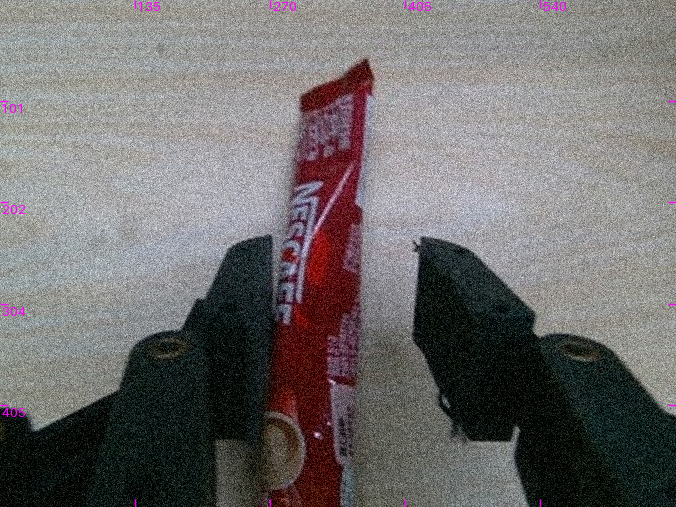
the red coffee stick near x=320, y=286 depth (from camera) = 4in
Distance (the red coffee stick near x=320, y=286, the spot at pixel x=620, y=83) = 6in
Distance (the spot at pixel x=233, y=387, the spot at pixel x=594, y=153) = 5in
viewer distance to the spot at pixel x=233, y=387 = 3in
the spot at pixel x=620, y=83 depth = 7in
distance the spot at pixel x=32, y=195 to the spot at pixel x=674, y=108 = 8in
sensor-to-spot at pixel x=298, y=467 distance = 3in
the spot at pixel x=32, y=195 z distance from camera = 5in
